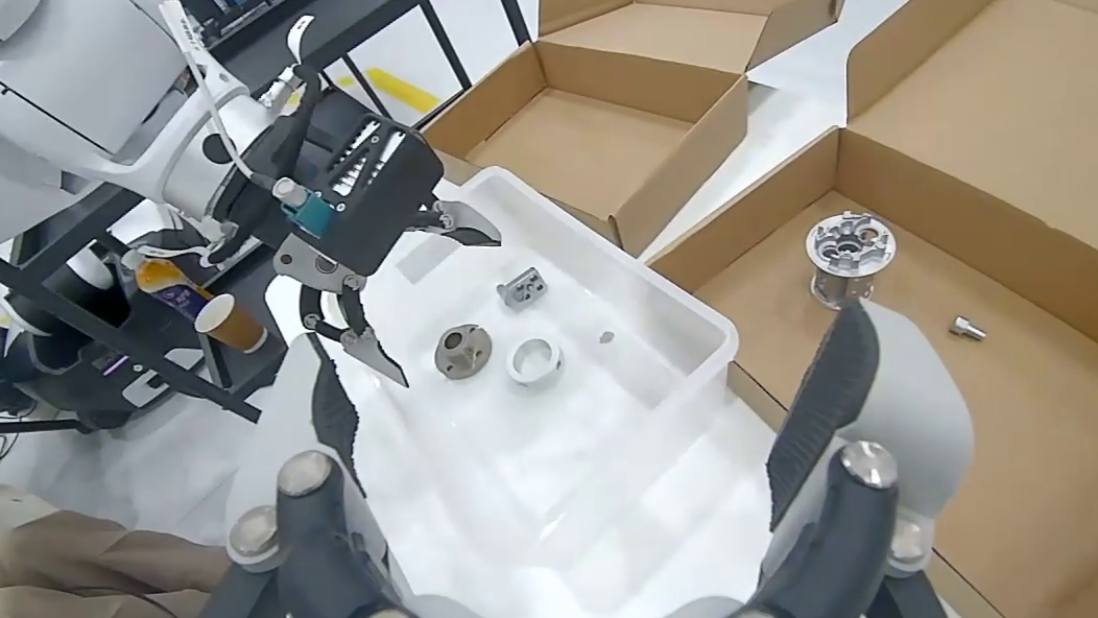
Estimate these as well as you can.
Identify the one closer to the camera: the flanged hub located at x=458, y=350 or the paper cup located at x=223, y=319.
flanged hub

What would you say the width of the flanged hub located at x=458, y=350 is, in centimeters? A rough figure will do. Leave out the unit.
5

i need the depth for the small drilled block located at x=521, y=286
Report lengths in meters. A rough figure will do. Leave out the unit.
0.47

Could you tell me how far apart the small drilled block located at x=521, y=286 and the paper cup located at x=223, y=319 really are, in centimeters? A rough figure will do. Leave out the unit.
67

